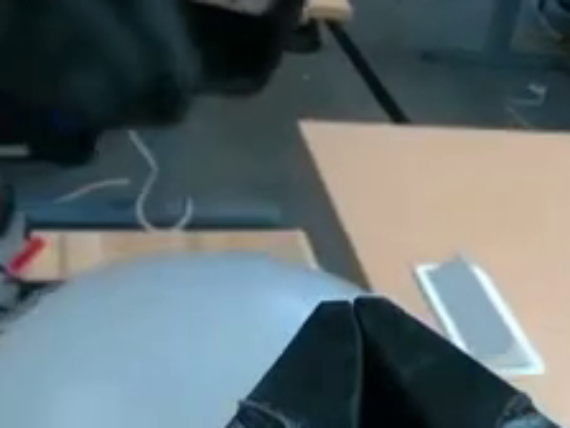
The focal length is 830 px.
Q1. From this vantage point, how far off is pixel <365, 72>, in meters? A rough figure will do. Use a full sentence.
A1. The depth of pixel <365, 72> is 3.32 meters.

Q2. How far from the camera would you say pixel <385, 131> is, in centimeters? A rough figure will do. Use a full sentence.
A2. Looking through the camera, pixel <385, 131> is about 129 centimeters away.

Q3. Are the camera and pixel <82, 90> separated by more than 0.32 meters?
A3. No

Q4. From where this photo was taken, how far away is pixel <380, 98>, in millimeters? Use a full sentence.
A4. The range from the camera to pixel <380, 98> is 3171 millimeters.

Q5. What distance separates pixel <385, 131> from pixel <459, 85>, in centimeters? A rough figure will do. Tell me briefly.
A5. Straight-line distance, pixel <385, 131> to pixel <459, 85>: 225 centimeters.

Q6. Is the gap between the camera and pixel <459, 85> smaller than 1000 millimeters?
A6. No

